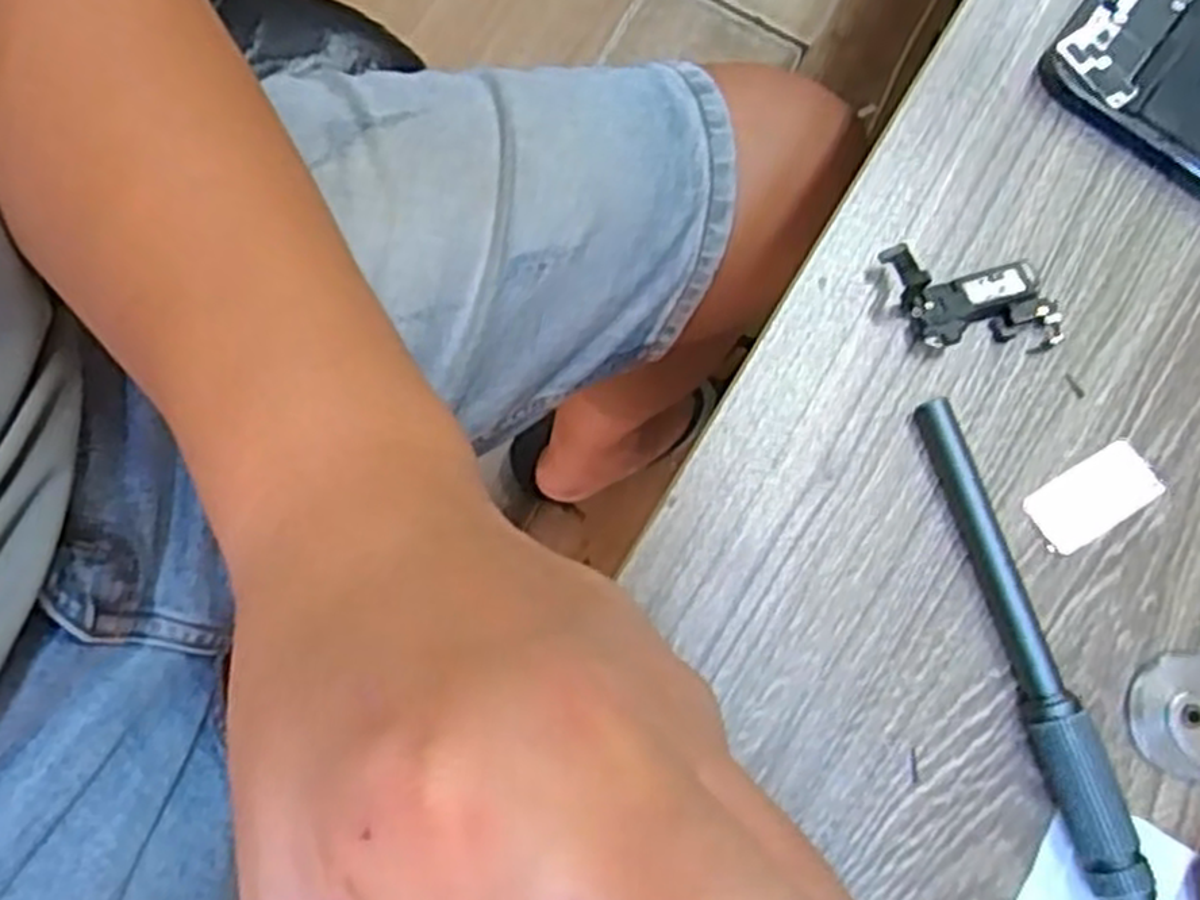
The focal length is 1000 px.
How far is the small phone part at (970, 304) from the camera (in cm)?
24.1
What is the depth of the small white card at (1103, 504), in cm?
23.7
